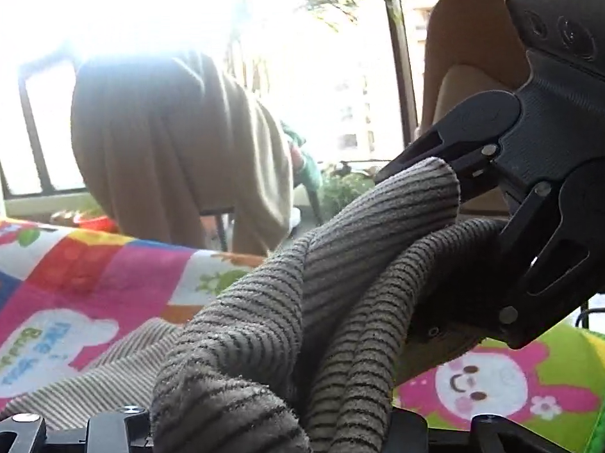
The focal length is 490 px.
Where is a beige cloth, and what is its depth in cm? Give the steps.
Pixel: (175, 143)
Opposite edges: (71, 136), (290, 160)
Span in pixels = sqrt((290 - 71)^2 + (160 - 136)^2) = 220 px
True span: about 63.1 cm
Depth = focal length * true span / span in pixels = 490 * 63.1 / 220 = 140.5 cm
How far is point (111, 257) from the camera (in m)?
0.58
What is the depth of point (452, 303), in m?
0.16
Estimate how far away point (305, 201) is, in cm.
157.2
